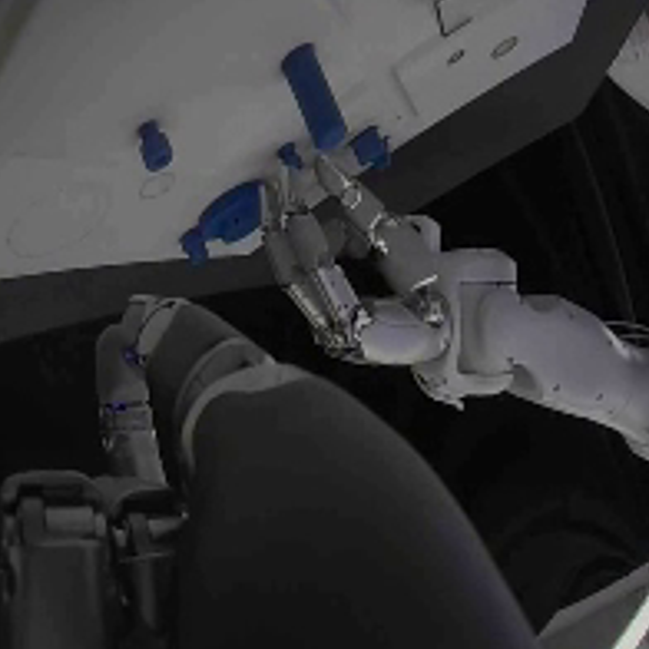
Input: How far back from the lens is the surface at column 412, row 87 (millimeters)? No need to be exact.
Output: about 316 millimeters
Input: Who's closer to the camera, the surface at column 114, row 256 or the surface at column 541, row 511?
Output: the surface at column 114, row 256
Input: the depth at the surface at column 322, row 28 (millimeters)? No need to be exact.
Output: about 189 millimeters
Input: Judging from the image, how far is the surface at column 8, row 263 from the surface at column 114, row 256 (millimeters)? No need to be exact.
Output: about 92 millimeters
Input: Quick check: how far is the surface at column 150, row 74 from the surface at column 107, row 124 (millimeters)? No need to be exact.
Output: about 25 millimeters
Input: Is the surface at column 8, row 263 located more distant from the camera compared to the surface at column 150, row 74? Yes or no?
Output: yes
